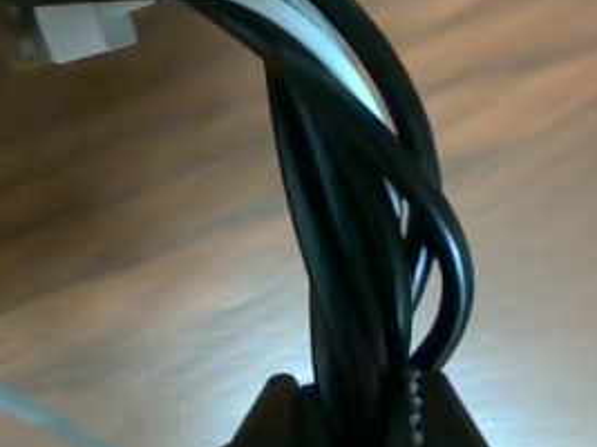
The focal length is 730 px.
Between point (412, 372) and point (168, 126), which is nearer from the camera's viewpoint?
point (412, 372)

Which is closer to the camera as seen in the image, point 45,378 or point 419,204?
point 419,204

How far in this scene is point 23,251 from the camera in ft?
0.526

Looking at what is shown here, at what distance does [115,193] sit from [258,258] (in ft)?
0.113

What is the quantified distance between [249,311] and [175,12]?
69 millimetres

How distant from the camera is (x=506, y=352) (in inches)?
7.02

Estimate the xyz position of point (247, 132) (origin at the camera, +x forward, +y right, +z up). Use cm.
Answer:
(16.4, -1.1, 2.1)

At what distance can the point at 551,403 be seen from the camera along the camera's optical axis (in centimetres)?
18.1

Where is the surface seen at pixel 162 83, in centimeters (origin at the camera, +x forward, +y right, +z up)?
(16.1, -3.0, 3.1)

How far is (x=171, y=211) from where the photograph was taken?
16.4 cm

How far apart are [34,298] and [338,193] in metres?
0.091

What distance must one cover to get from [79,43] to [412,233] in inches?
2.22

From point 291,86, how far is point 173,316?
84 millimetres

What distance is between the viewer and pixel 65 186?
160 millimetres

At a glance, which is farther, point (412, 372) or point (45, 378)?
point (45, 378)

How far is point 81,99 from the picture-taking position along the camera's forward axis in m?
0.159

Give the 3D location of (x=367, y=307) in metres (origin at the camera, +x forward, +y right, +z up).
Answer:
(0.095, 0.009, -0.011)

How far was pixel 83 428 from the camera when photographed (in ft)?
0.543

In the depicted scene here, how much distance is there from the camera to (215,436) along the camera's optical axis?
0.170 metres

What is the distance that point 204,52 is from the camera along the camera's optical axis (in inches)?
6.35

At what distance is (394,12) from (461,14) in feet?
0.055
